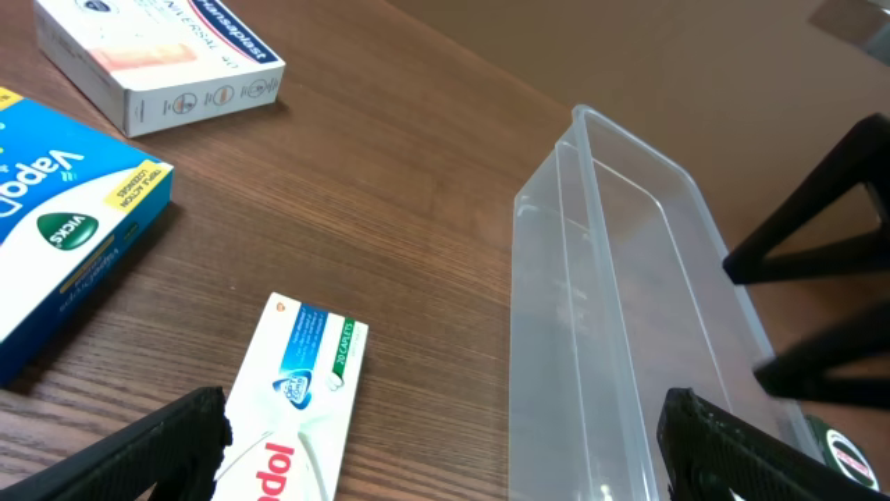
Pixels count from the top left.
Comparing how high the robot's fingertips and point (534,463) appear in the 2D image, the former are higher.
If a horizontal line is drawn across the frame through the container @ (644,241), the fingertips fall below it.
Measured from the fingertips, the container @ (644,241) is 13 in away.
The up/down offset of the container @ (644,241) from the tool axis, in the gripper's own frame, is 4 in down.
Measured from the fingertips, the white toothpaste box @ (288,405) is 5 in away.
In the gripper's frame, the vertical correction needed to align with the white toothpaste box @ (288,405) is 3 in down.
